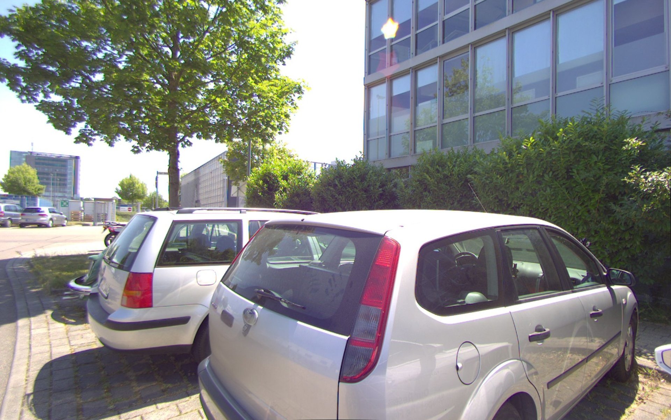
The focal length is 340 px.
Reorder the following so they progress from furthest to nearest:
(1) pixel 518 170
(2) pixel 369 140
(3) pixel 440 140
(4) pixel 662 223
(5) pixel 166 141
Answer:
(2) pixel 369 140, (3) pixel 440 140, (5) pixel 166 141, (1) pixel 518 170, (4) pixel 662 223

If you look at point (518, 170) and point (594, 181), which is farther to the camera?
point (518, 170)

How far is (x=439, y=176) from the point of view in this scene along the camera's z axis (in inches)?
326

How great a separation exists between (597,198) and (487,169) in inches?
75.5

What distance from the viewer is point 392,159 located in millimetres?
13558

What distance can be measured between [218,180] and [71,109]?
125ft

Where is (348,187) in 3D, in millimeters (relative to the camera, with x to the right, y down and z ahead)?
(303, -692, 9771)

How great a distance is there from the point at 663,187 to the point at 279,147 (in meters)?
17.9

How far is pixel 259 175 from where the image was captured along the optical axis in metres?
13.7

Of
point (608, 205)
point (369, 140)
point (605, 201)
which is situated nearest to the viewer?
point (608, 205)

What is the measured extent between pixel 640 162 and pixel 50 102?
1239cm

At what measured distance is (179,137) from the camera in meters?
9.31

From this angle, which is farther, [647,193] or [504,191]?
[504,191]

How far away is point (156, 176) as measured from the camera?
17.2 metres

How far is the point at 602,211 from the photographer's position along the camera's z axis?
5341 mm

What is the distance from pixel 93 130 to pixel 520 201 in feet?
35.7

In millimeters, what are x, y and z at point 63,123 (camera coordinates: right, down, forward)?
(-7343, -2288, 9212)

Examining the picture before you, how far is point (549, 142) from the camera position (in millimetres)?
5893

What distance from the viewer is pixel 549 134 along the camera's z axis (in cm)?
601

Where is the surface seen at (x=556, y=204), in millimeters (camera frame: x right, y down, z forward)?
(3693, -130, 5825)

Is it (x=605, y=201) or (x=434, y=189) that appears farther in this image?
(x=434, y=189)

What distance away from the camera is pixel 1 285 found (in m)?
6.45

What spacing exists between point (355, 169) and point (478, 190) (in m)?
3.80
